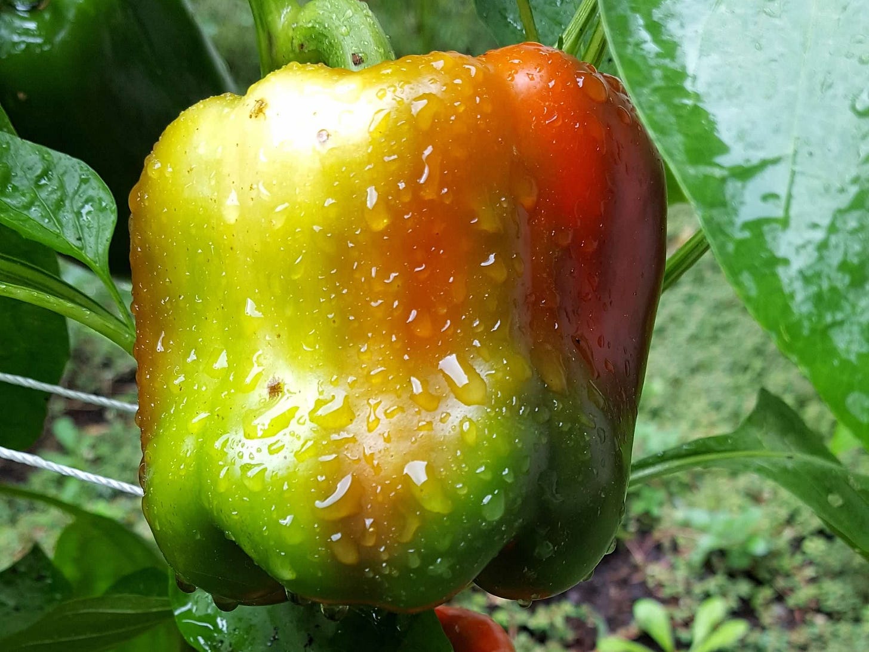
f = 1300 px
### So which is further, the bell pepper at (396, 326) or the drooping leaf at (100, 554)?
the drooping leaf

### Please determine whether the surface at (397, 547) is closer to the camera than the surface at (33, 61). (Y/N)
Y

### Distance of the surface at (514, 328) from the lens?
19.5cm

